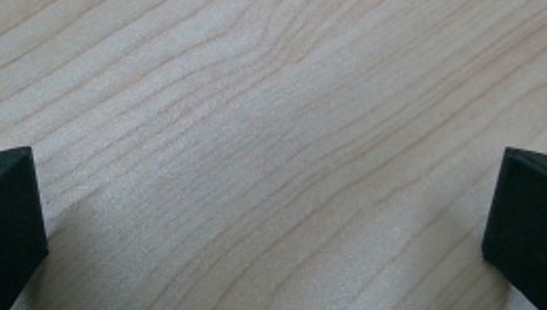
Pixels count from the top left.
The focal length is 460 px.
Prompt: please estimate depth for the spot at pixel (313, 262)
A: 3.7 inches B: 2.5 inches C: 8.3 inches D: 5.6 inches
Response: A: 3.7 inches

Prompt: How far does the spot at pixel (168, 151) lie from the point of view of this shot?
A: 24.6 inches B: 13.4 inches C: 4.0 inches D: 7.3 inches
Response: C: 4.0 inches

Prompt: Does the spot at pixel (181, 298) fall at a range of less than 2 inches from the camera?
A: No B: Yes
Response: A: No

Prompt: Which is nearer to us in this shot, the spot at pixel (407, 91) or the spot at pixel (210, 252)?
A: the spot at pixel (210, 252) B: the spot at pixel (407, 91)
Response: A: the spot at pixel (210, 252)

Prompt: Estimate how far the spot at pixel (407, 91) lies from the spot at pixel (210, 252) in the physical scene.
A: 2.4 inches B: 1.6 inches
Response: A: 2.4 inches

Prompt: Using depth, how far is the spot at pixel (378, 256) from the spot at pixel (168, 151)?
A: 7.7 inches B: 3.9 inches C: 2.0 inches D: 15.2 inches
Response: C: 2.0 inches

